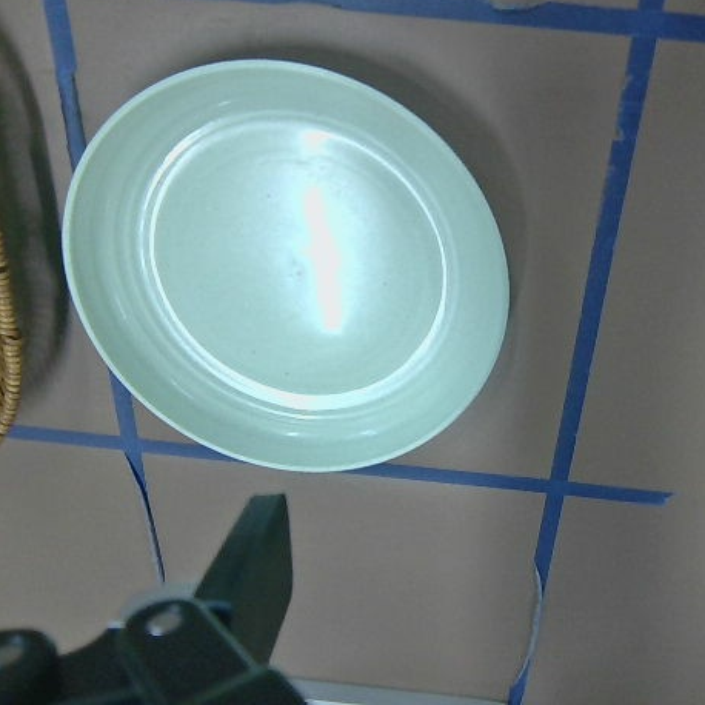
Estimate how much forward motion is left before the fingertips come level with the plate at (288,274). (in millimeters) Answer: Close to 182 mm.
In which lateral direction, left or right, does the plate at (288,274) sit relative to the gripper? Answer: Left, I think.
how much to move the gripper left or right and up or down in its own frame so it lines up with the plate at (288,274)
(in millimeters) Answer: Move the gripper 92 mm left and 29 mm up.
